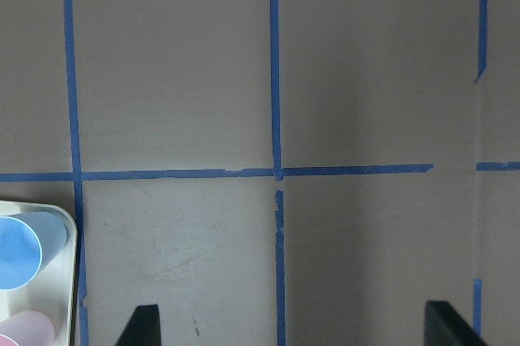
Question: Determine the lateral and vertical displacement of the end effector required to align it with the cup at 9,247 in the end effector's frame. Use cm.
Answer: Shift 29.3 cm to the left and 8.2 cm down.

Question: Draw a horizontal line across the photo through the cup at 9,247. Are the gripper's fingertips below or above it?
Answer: The gripper's fingertips appear below the cup at 9,247 in the photo.

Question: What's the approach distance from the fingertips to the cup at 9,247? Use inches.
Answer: About 12.5 in along the axis.

